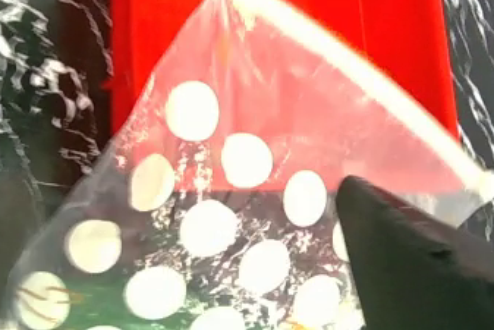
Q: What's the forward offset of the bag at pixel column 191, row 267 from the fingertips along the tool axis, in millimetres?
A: 47 millimetres
